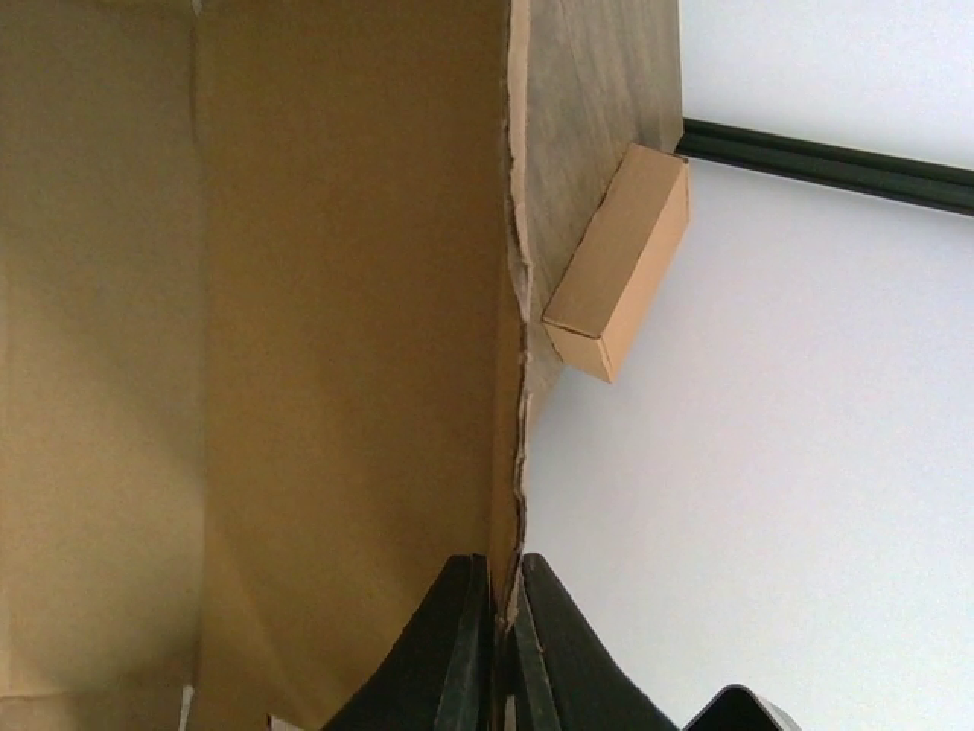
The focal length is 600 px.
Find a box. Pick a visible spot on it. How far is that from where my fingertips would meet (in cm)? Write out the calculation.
Where the fingertips would meet: pixel (496, 588), depth ≈ 9.5 cm
Box: pixel (600, 303), depth ≈ 47.8 cm
Ahead = object depth - fingertip depth = 47.8 - 9.5 = 38.3 cm
Right of the fingertips ≈ 8.5 cm
Down from the fingertips ≈ -8.8 cm
Distance = √(ahead² + right² + down²) = √(38.3² + 8.5² + (-8.8)²) = 40.2 cm
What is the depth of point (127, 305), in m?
0.150
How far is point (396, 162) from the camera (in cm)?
12.0
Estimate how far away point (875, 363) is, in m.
0.546
